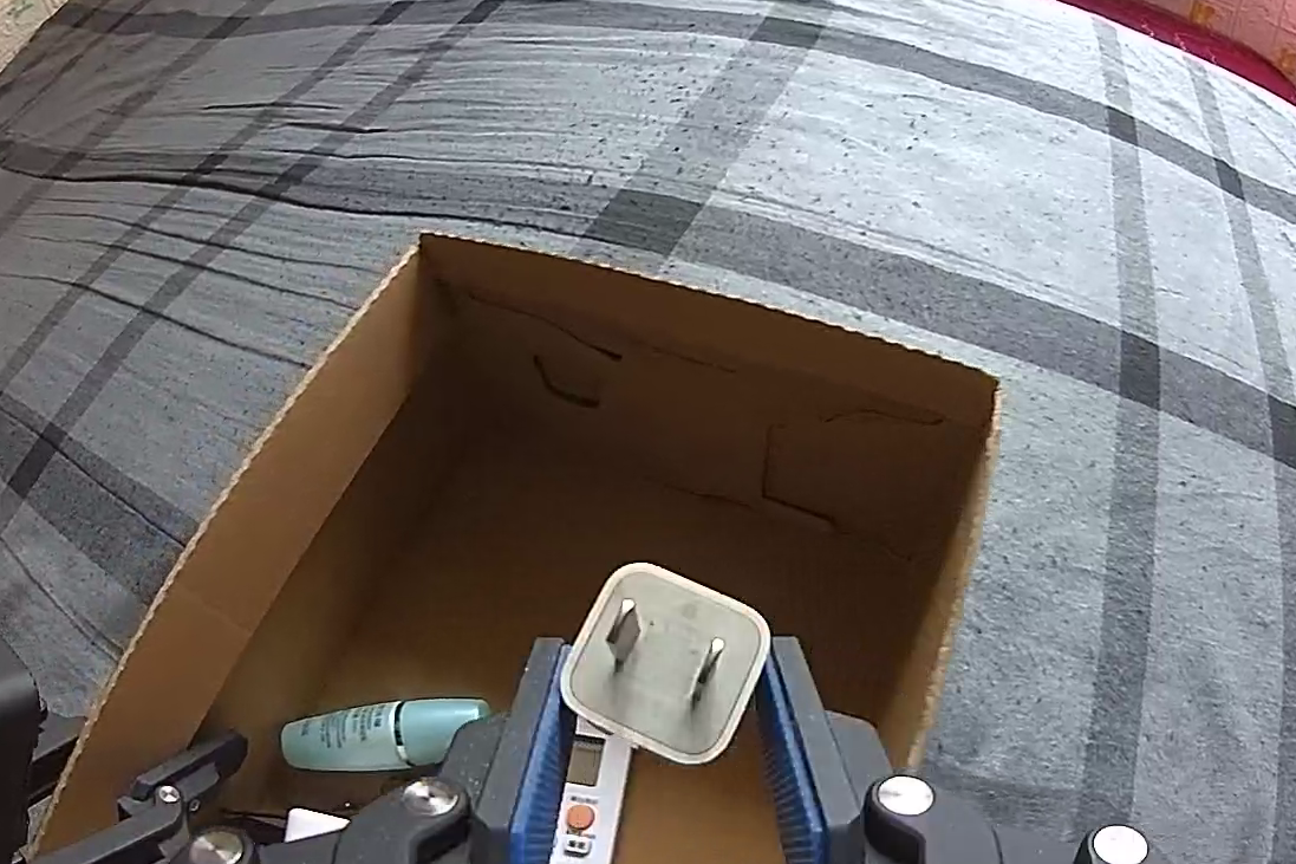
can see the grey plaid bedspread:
Yes.
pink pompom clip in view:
No.
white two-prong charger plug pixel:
(668, 677)
